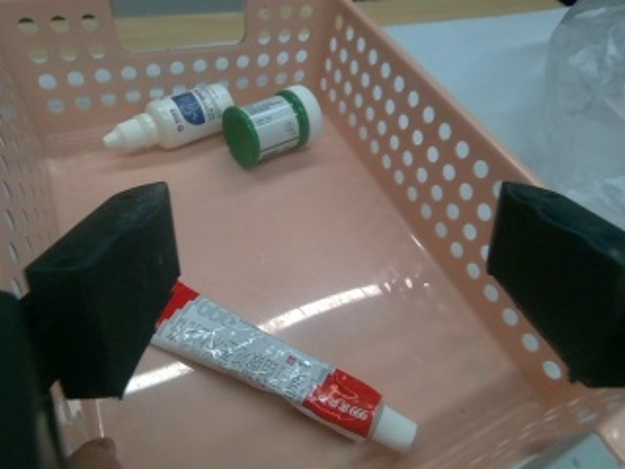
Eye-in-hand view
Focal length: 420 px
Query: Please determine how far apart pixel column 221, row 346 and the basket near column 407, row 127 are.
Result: 16.1 cm.
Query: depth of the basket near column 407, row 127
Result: 25.0 cm.
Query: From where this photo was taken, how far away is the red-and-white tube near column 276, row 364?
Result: 18.6 cm.
